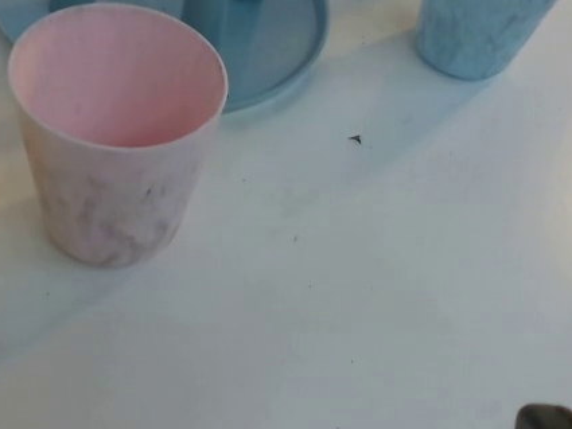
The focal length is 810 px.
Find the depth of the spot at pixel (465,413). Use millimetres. 341
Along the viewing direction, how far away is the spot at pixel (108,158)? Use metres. 0.278
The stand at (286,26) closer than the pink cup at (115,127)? No
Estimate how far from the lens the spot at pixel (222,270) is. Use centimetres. 36.3
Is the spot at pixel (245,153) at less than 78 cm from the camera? Yes
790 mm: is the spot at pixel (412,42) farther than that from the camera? No
